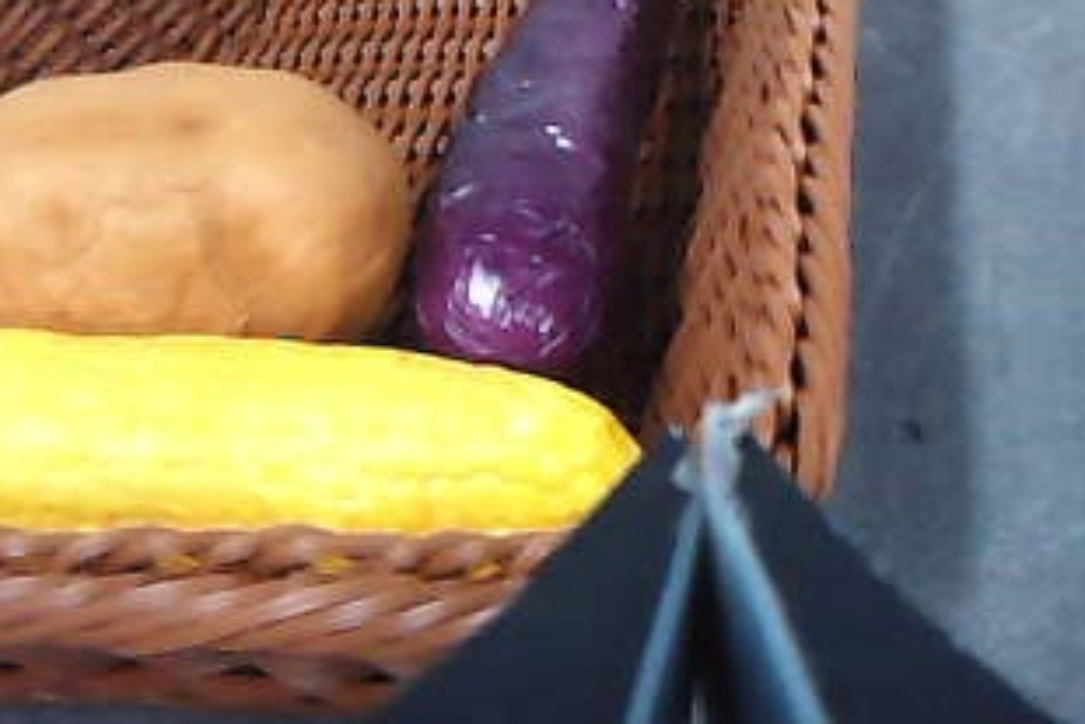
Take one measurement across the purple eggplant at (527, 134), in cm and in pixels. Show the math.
True size ≈ 3.2 cm
Endpoints: (464, 118), (634, 161)
Size in pixels = √((634 - 464)² + (161 - 118)²) = 175 px
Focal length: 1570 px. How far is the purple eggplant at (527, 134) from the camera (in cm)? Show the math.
Depth = focal length · true size / size in pixels = 1570 · 3.2 / 175 = 28.7 cm
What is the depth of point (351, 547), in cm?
19.1
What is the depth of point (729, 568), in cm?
10.6
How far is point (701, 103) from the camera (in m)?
0.364
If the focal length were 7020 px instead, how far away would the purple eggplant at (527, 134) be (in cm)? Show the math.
Depth = focal length · true size / size in pixels = 7020 · 3.2 / 175 = 128.4 cm
